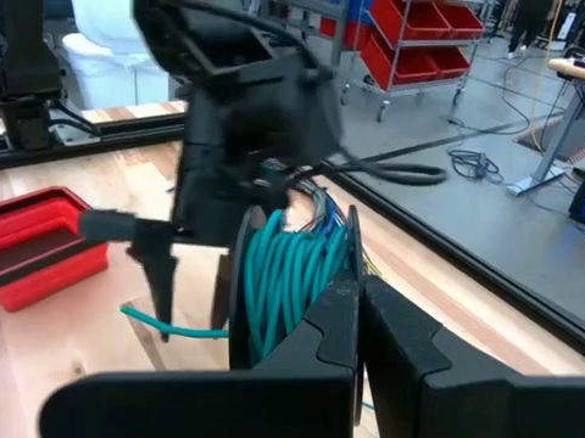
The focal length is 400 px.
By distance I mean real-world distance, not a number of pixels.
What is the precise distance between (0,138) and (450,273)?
0.65m

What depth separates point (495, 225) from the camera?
2.02 m

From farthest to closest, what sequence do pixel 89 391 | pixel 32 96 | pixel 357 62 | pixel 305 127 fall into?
1. pixel 357 62
2. pixel 32 96
3. pixel 305 127
4. pixel 89 391

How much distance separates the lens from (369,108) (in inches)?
132.39

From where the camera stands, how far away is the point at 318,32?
3.67m

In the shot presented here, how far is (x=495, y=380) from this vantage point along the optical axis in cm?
3.9

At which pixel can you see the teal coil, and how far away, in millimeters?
(284, 286), 108 millimeters

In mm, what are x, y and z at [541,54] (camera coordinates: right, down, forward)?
(3248, -2156, 4883)

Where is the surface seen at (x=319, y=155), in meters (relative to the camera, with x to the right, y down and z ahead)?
(0.020, -0.045, 0.280)

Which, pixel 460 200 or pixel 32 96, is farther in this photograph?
pixel 460 200

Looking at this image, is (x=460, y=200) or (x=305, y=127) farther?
(x=460, y=200)

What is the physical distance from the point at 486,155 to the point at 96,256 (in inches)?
115.64

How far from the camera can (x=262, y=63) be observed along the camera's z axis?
0.27 meters

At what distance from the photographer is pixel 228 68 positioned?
0.913 ft

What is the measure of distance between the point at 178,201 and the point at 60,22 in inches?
134.47

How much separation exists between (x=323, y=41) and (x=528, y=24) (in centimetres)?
285.5

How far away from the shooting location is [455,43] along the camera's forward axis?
10.412 ft

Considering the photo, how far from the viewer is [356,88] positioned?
11.637 ft
